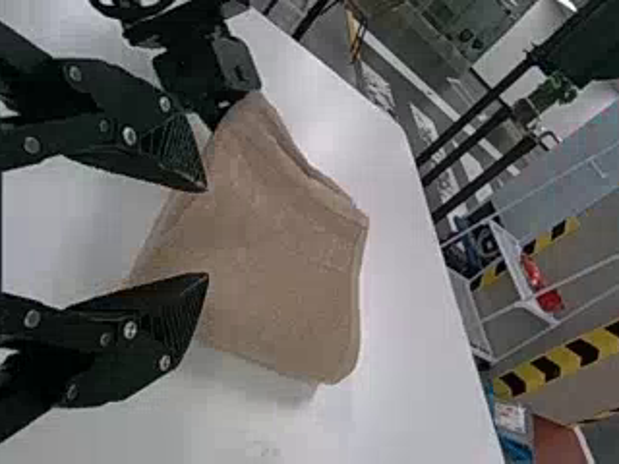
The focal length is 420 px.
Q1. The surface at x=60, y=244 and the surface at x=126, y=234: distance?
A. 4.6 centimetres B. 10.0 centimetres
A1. A. 4.6 centimetres

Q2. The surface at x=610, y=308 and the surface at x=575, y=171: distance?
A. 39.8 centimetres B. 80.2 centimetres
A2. B. 80.2 centimetres

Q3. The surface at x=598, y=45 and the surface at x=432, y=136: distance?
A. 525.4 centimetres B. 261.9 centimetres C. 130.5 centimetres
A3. B. 261.9 centimetres

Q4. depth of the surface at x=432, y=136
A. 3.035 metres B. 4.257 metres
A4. B. 4.257 metres

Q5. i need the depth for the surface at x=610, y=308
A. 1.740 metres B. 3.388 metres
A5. A. 1.740 metres

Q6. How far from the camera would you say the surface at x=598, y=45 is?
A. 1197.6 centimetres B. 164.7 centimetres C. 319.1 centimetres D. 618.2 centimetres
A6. B. 164.7 centimetres

